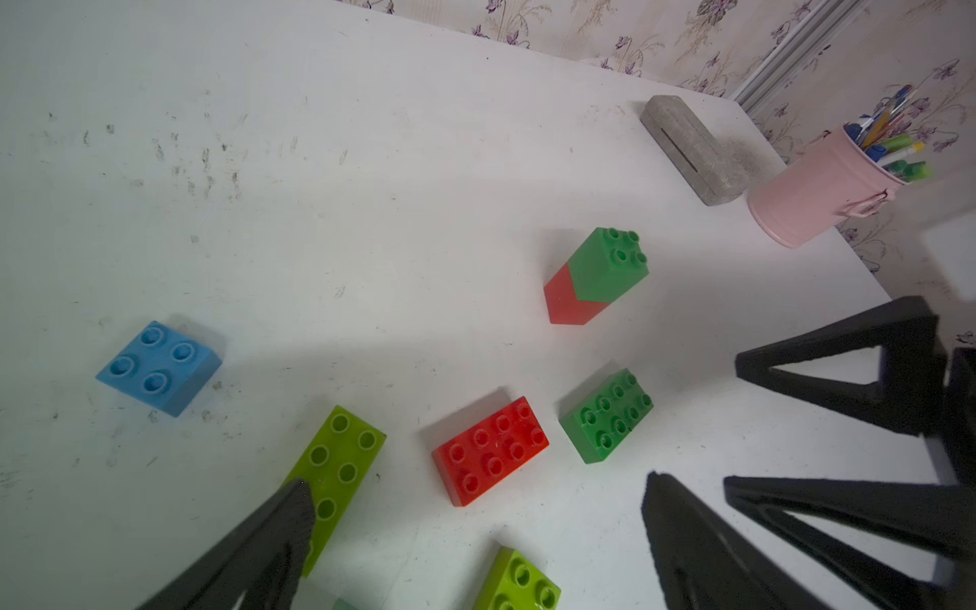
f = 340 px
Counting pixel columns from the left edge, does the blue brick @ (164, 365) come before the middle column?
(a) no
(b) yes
b

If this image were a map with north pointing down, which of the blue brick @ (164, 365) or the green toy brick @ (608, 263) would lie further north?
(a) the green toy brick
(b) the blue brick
b

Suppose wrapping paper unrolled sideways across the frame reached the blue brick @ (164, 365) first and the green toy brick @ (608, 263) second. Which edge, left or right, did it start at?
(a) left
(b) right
a

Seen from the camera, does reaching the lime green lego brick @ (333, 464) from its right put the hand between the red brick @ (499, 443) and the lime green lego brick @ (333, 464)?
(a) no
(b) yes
b

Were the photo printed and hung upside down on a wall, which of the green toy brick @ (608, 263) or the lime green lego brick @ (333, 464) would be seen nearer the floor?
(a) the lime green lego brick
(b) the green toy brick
b

